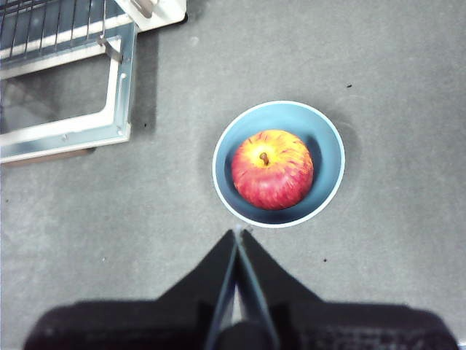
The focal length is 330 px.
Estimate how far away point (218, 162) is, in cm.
31.5
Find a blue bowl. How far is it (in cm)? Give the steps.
Pixel: (280, 115)
Endpoints: (212, 164), (344, 164)
Size in pixels = 344 - 212 = 132 px
True size ≈ 11.8 cm
Distance from the camera = focal length × true size / size in pixels = 330 × 11.8 / 132 = 29.5 cm
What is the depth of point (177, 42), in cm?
44.2
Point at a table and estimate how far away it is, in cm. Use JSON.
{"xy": [364, 73], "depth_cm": 35.9}
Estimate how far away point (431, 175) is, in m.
0.313
